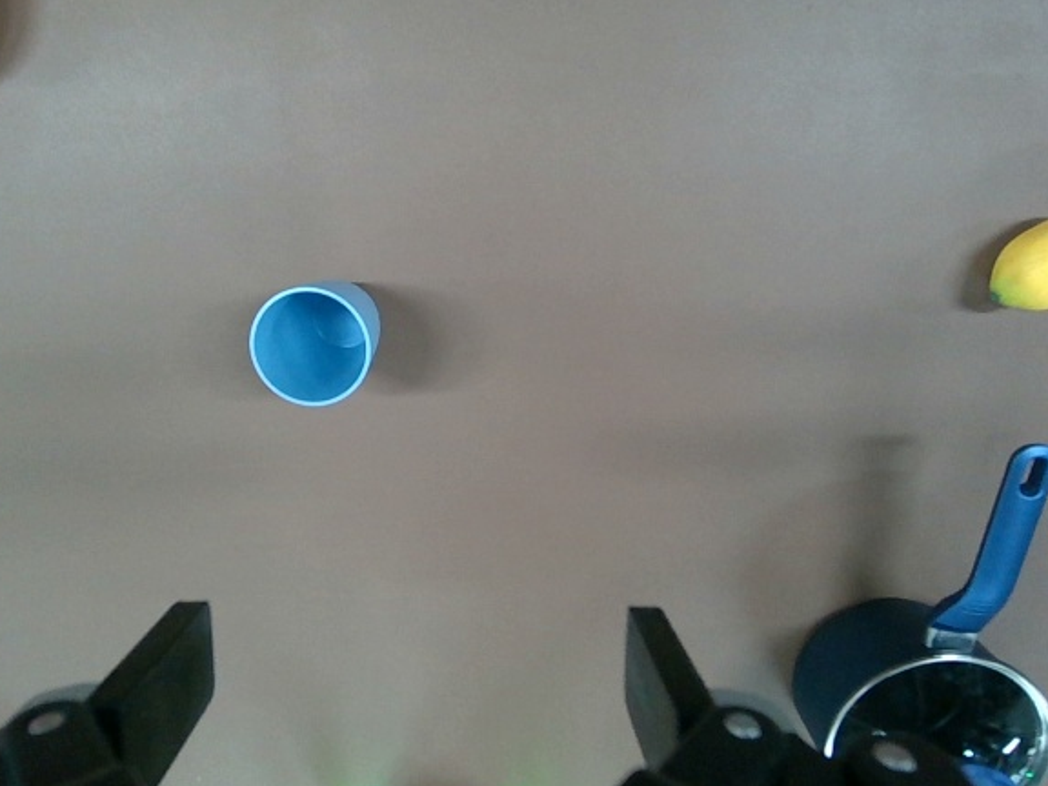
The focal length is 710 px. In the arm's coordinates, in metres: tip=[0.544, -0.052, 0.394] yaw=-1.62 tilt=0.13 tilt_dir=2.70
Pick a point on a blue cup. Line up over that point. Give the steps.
Blue cup: at (315, 332)
Where the gripper would land: (477, 325)
Error right in the picture ≈ -0.125 m
Error up in the picture ≈ -0.003 m
Picture right, in the arm's axes = (cos(yaw), sin(yaw)) = (cos(-1.62), sin(-1.62)) = (-0.049, -0.999)
Picture up, in the arm's axes = (-sin(yaw), cos(yaw)) = (0.999, -0.049)
Move = error right × picture right + error up × picture up = -0.125 × (-0.049, -0.999) + (-0.003) × (0.999, -0.049) = (0.003, 0.125) m
Goal = tip + move = (0.544, -0.052) + (0.003, 0.125) = (0.547, 0.073) m
Length of the move = √(0.003² + 0.125²) = 0.125 m
Lined up already (within 0.02 m)? 0.125 ≥ 0.02, so no
